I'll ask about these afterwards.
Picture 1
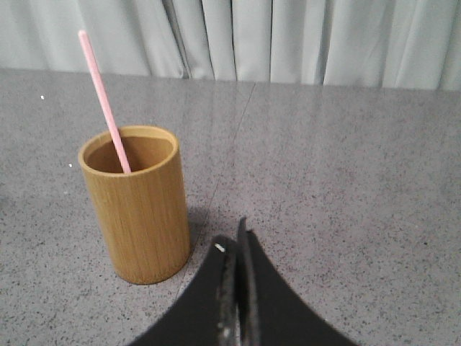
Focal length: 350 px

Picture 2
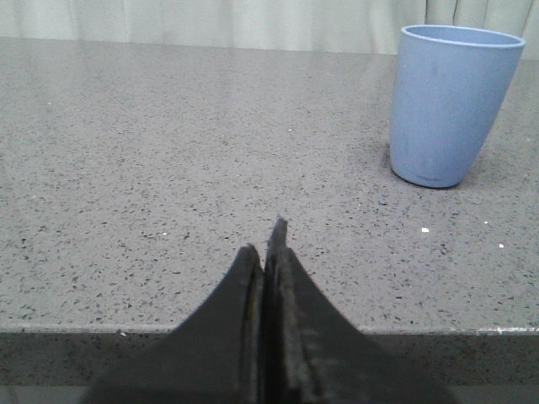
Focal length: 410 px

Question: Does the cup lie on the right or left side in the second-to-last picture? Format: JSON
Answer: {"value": "left"}

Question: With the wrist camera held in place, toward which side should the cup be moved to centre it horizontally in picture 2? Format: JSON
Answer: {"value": "left"}

